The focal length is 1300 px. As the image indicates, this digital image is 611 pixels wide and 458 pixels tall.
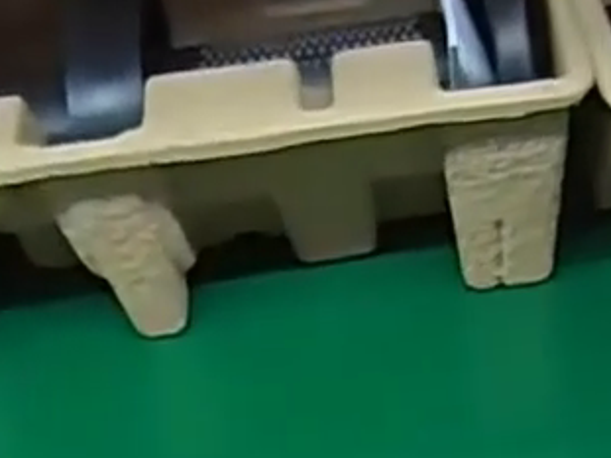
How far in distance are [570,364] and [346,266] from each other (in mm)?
96

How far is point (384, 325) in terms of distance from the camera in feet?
1.683

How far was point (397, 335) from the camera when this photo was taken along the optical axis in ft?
1.684

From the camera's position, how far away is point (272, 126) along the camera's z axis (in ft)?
1.339

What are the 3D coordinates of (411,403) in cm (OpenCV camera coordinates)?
(4.2, 6.9, 51.5)

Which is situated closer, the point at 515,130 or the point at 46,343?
the point at 515,130

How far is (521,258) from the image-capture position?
0.473 m

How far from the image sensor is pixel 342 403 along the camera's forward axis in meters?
0.517

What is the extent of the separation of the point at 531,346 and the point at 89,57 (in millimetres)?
201

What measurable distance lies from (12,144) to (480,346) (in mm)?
199

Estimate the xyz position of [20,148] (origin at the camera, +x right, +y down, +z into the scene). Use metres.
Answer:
(-0.087, -0.025, 0.412)

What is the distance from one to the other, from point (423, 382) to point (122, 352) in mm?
119

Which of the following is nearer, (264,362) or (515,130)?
(515,130)

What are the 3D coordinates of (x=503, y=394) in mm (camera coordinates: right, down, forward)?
(79, 65, 511)

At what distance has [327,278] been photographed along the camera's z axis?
510 millimetres

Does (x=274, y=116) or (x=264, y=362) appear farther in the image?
(x=264, y=362)

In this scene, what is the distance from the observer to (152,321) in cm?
48.7

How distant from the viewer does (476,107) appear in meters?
0.410

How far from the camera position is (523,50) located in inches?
16.36

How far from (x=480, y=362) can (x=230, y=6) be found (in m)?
0.166
